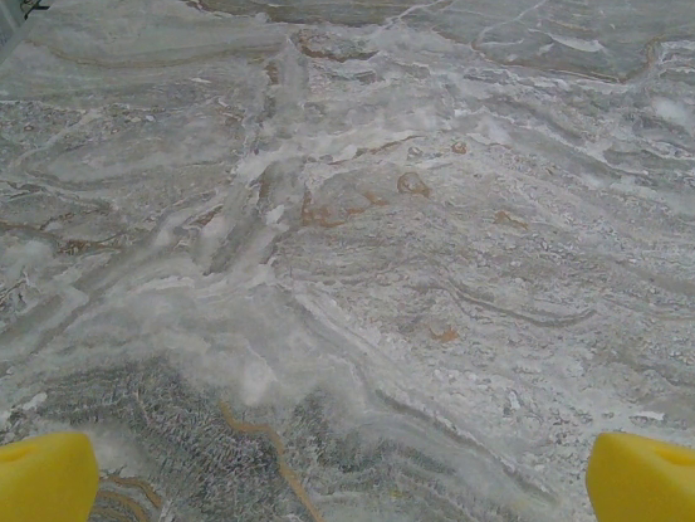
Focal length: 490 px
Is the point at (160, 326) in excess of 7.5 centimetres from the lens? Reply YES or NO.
YES
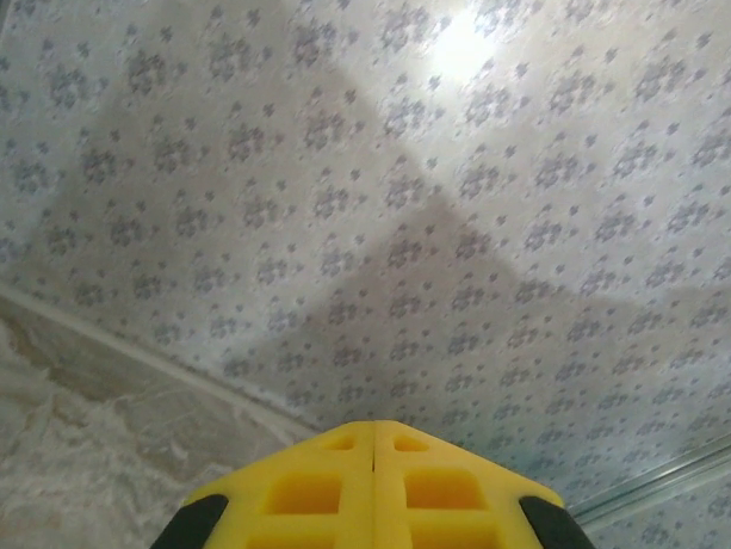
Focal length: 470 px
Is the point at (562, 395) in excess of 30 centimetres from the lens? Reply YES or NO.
YES
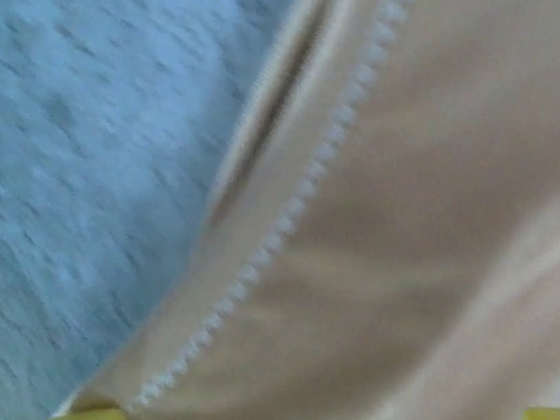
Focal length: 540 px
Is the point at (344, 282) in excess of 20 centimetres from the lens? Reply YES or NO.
NO
